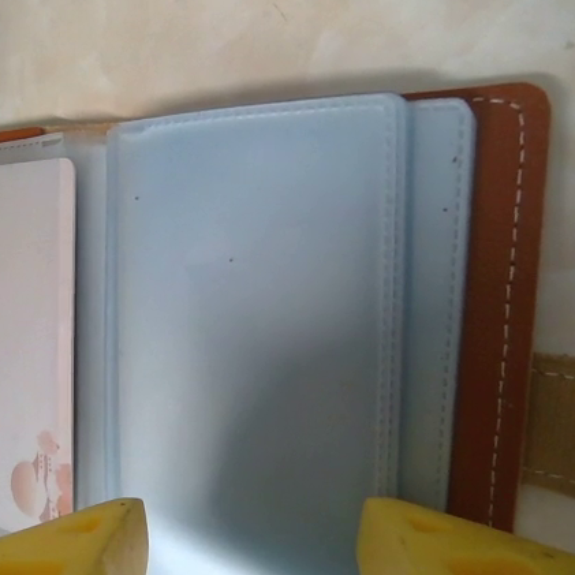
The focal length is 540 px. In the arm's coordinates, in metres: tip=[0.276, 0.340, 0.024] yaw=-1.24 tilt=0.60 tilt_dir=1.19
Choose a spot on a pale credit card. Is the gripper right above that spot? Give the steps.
Pale credit card: at (22, 343)
Where the gripper would land: (268, 513)
Gap right in the picture: about -0.060 m
Gap up in the picture: about 0.028 m
Picture right, in the arm's axes = (cos(yaw), sin(yaw)) = (cos(-1.24), sin(-1.24)) = (0.325, -0.946)
Picture up, in the arm's axes = (-sin(yaw), cos(yaw)) = (0.946, 0.325)
Move = gap right * picture right + gap up * picture up = -0.060 * (0.325, -0.946) + 0.028 * (0.946, 0.325) = (0.007, 0.066) m
Goal = tip + move = (0.276, 0.340) + (0.007, 0.066) = (0.283, 0.406) m
Length of the move = sqrt(0.007^2 + 0.066^2) = 0.066 m
Lined up (within 0.02 m)? 0.066 >= 0.02, so no
